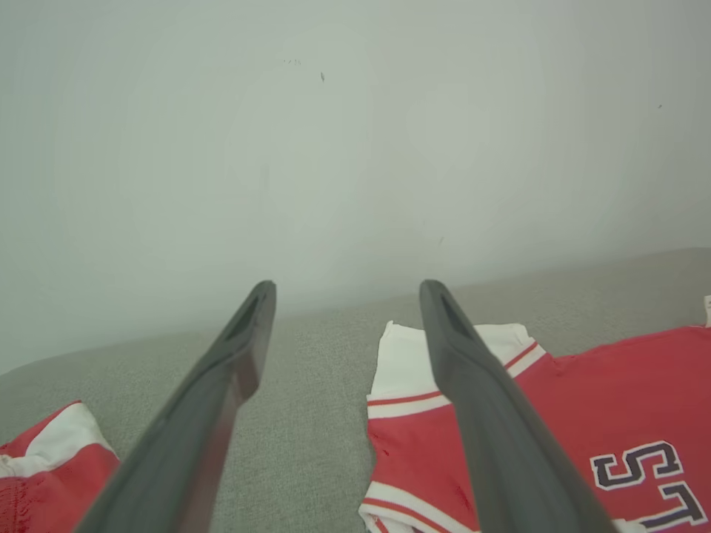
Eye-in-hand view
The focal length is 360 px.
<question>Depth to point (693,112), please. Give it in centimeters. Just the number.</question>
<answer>61.6</answer>
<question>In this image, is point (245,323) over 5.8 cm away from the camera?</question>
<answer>yes</answer>
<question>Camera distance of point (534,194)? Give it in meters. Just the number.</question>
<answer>0.599</answer>
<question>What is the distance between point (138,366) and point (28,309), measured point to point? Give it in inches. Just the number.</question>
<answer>10.6</answer>
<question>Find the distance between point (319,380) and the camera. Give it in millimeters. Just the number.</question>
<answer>306</answer>
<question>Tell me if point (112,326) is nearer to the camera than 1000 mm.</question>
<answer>yes</answer>
